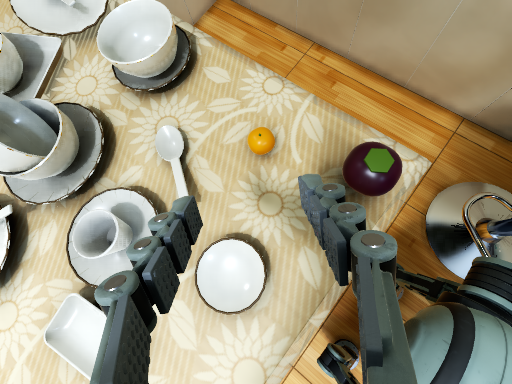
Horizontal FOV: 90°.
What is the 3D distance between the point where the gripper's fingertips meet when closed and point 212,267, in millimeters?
167

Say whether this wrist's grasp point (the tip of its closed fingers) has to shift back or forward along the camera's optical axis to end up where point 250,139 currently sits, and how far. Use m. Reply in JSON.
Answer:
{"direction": "forward", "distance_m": 0.156}

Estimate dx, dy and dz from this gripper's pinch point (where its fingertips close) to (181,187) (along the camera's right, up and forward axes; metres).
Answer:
(-0.085, 0.018, 0.156)

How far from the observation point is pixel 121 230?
0.283m

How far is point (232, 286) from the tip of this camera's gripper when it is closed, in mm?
167

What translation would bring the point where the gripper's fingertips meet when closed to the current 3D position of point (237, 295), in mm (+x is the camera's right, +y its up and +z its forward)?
(-16, -102, 133)

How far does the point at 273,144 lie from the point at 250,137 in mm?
29

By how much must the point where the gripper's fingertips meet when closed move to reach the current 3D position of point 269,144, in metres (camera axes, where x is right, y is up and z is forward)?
(0.020, 0.069, 0.154)

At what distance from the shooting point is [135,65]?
0.320 m

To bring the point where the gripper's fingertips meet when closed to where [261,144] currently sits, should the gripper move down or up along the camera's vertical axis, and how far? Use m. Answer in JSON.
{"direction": "up", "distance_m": 0.068}

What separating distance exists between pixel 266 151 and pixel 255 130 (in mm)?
28

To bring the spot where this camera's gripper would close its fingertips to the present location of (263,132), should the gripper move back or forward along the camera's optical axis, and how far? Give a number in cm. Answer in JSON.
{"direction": "forward", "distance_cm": 15.2}

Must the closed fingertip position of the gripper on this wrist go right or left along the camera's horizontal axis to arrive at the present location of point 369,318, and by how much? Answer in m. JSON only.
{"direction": "right", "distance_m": 0.032}

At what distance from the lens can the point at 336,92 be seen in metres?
1.159

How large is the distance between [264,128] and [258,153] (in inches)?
1.20

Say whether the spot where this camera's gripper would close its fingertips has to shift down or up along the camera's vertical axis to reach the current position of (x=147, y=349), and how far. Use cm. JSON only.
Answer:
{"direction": "down", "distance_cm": 4.2}

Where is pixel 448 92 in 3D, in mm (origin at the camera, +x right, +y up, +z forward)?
(762, 394, 1010)

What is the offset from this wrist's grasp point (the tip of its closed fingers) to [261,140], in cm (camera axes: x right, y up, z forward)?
(1.1, 7.3, 15.0)

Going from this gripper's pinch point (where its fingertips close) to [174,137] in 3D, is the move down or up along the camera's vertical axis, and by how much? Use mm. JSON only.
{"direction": "up", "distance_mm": 86}

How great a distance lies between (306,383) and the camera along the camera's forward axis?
0.886m
